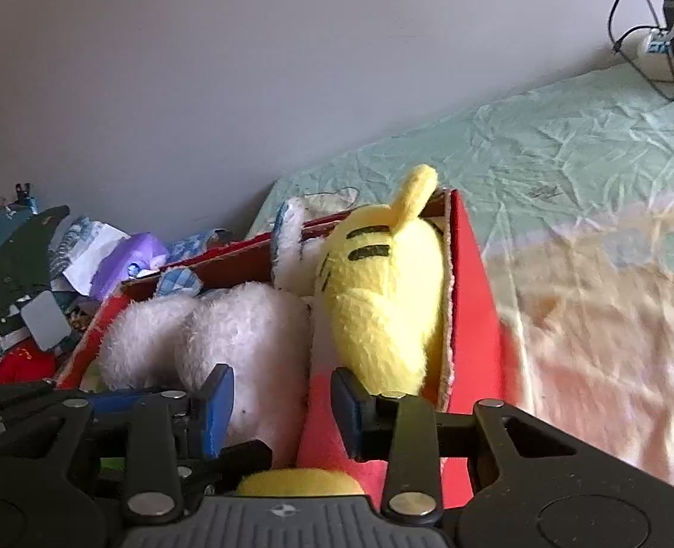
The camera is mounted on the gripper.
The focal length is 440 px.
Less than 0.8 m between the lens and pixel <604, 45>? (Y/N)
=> Y
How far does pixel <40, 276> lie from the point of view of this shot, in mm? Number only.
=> 577
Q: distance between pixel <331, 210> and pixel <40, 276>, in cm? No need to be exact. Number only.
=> 46
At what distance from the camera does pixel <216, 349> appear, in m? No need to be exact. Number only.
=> 0.18
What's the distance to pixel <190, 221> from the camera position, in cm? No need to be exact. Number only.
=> 76
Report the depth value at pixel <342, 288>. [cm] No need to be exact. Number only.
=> 17
